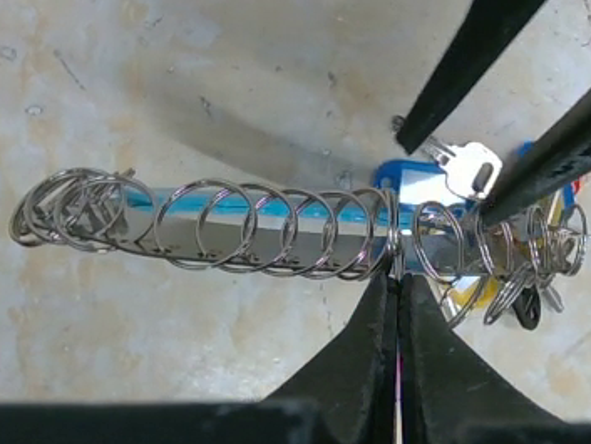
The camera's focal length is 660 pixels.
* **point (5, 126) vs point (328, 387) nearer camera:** point (328, 387)
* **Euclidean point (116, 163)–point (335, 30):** 10.7 cm
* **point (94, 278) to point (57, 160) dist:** 5.2 cm
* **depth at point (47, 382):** 30.6 cm
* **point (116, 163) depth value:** 28.7 cm
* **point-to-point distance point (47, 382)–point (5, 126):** 11.2 cm
